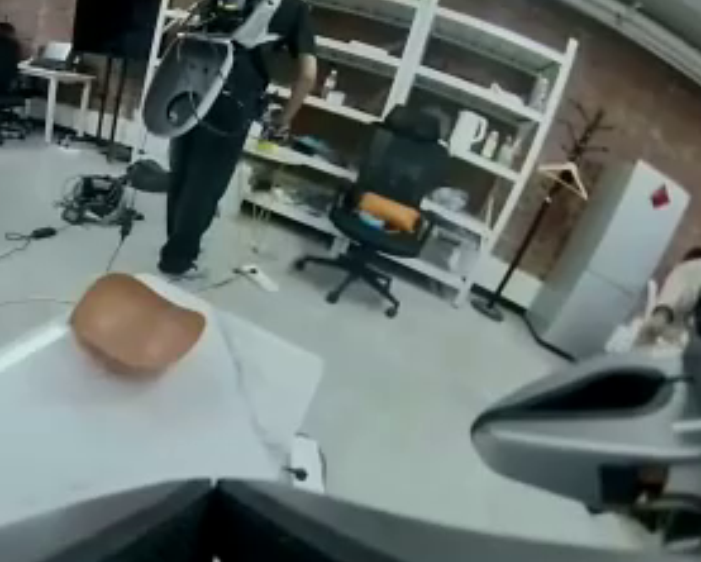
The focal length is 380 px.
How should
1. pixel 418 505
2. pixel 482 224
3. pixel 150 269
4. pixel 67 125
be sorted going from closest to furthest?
pixel 418 505, pixel 150 269, pixel 482 224, pixel 67 125

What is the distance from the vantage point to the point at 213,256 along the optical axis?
204.9cm

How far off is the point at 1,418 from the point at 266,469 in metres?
0.401

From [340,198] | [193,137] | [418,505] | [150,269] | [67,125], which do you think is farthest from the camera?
[67,125]

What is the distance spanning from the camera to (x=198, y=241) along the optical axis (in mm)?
1620

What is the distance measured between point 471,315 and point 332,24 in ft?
8.411

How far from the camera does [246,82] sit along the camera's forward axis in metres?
1.387

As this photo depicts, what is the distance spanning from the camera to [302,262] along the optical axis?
2.394 metres

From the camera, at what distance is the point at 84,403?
45.5 cm

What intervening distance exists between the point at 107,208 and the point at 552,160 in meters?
3.292

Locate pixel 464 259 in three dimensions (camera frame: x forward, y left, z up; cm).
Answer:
(300.1, -85.7, 16.0)

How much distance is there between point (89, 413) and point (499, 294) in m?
3.172

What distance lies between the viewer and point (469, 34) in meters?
2.601

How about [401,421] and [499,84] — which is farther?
[499,84]

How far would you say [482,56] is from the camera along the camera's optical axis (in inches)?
115.83

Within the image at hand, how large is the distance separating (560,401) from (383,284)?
2167 mm

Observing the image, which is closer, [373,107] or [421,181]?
[421,181]

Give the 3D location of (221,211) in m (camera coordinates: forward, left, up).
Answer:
(2.708, 0.934, 0.532)

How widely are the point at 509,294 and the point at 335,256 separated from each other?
5.625ft

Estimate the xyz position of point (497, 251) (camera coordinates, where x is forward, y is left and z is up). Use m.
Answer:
(3.340, -1.237, 0.241)

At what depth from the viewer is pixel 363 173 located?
2441 millimetres

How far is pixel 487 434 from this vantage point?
0.586 ft

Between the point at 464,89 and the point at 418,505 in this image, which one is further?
the point at 464,89
